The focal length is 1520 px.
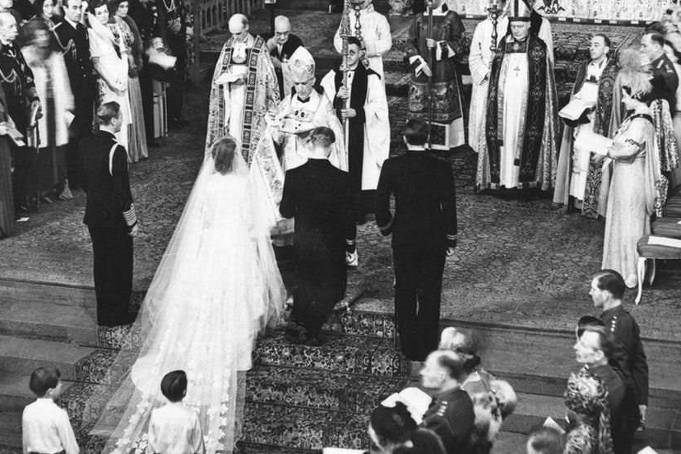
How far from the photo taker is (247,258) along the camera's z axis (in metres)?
9.90

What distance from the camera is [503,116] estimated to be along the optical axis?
1321 centimetres

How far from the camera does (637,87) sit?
35.7 ft

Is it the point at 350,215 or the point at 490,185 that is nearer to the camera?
the point at 350,215

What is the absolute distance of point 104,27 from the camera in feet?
45.2

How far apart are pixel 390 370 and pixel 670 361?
187 centimetres

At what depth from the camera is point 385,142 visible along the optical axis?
40.8 ft

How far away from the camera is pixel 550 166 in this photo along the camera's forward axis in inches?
525

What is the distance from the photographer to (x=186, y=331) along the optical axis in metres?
9.74

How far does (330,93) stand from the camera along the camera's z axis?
11.4m

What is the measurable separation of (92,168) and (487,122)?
4205 millimetres

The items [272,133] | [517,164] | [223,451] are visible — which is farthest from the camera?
[517,164]

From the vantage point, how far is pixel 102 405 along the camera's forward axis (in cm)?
997

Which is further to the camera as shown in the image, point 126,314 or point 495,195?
point 495,195

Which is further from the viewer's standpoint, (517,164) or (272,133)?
(517,164)

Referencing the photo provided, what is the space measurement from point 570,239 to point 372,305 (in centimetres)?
230

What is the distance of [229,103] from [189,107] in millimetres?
3808

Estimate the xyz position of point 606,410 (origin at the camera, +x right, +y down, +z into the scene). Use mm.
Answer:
(1305, 901, 7483)

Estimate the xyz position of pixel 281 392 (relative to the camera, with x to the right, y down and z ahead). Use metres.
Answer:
(-0.39, 1.10, 10.09)

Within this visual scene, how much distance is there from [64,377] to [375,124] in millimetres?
3439

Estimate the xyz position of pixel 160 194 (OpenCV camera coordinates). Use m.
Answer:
(-1.62, -0.29, 13.66)

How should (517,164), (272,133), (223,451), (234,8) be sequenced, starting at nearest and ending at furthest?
1. (223,451)
2. (272,133)
3. (517,164)
4. (234,8)

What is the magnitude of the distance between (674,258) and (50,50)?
5600 mm
